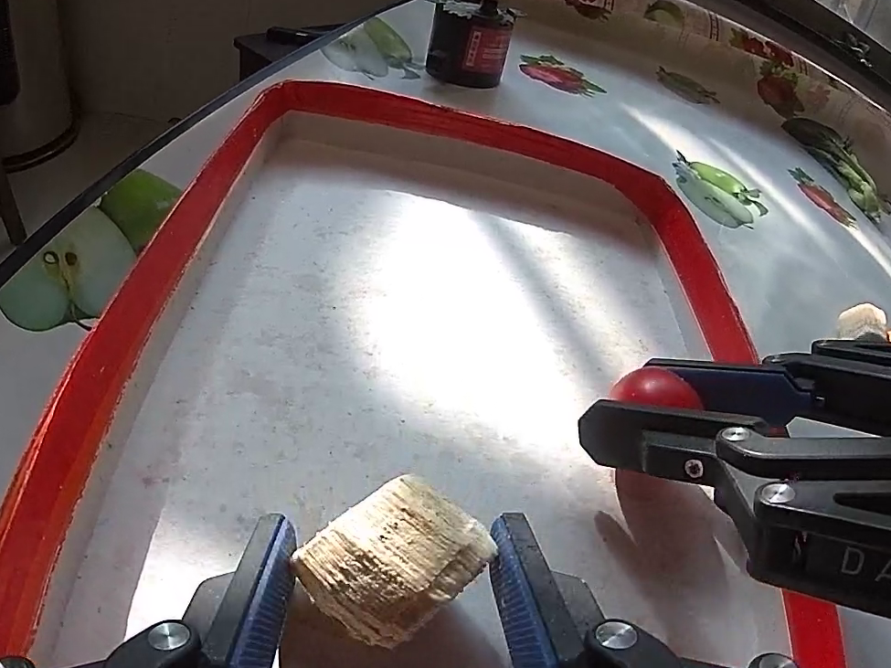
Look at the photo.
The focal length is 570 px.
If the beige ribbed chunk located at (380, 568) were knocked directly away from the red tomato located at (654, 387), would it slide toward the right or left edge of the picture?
Left
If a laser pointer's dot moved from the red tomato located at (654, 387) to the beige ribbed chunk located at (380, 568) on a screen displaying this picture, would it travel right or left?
Left
